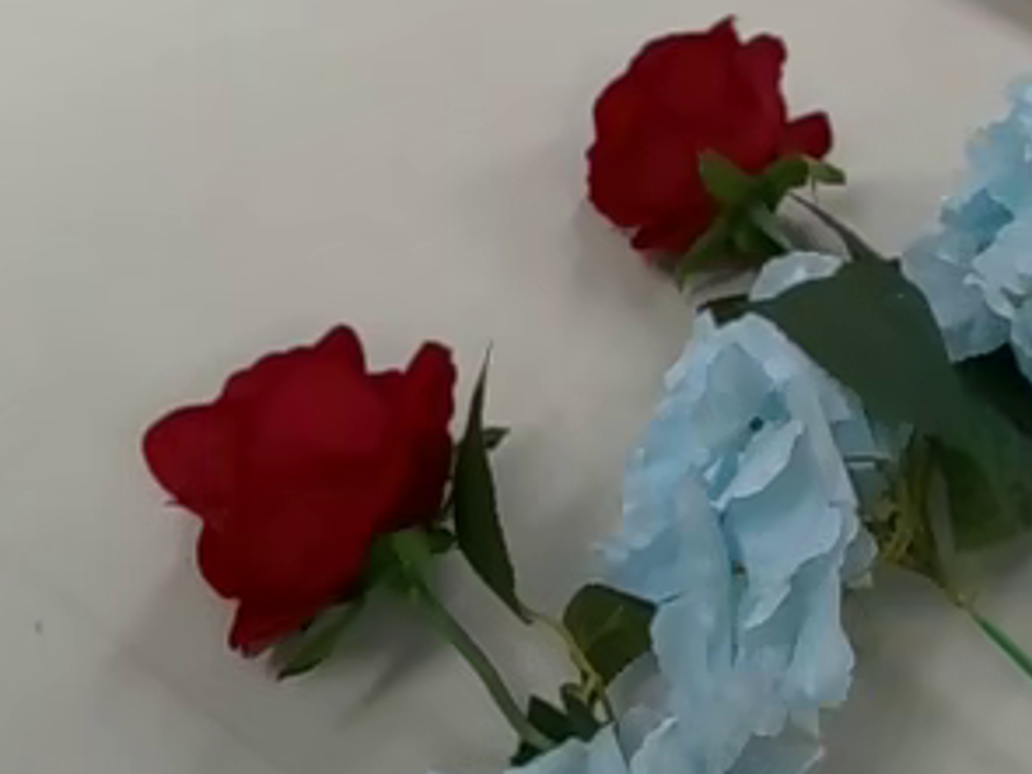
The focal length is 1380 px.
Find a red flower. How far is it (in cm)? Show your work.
Location: (292, 474)
Endpoints: (201, 541), (452, 388)
Size in the image = √((452 - 201)² + (541 - 388)²) = 294 px
Real size ≈ 7.7 cm
Distance from the camera = focal length × real size / size in the image = 1380 × 7.7 / 294 = 36.1 cm
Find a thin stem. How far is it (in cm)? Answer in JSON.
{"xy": [991, 632], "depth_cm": 42.9}
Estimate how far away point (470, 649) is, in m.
0.390
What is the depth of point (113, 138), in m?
0.490
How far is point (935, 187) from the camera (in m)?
0.562
